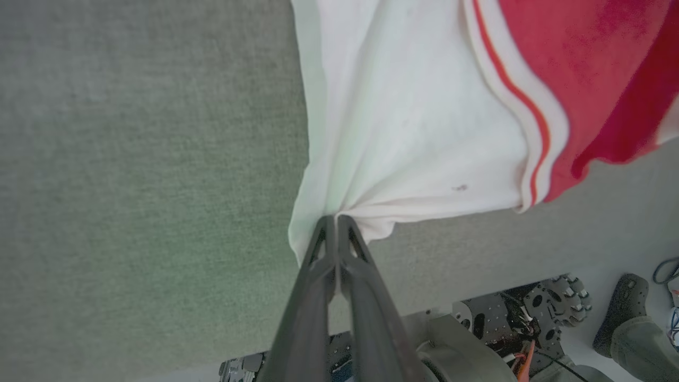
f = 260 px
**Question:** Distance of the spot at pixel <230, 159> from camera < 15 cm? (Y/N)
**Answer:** Y

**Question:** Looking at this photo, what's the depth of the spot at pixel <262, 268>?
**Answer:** 11.3 cm

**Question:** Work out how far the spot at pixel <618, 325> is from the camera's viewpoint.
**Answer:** 63.2 cm

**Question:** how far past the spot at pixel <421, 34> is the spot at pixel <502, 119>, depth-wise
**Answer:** 2.1 cm

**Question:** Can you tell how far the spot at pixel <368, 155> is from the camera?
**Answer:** 9.9 cm

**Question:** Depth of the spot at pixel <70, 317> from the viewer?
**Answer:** 9.9 cm

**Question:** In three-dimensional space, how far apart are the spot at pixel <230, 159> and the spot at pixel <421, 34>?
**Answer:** 7.9 cm

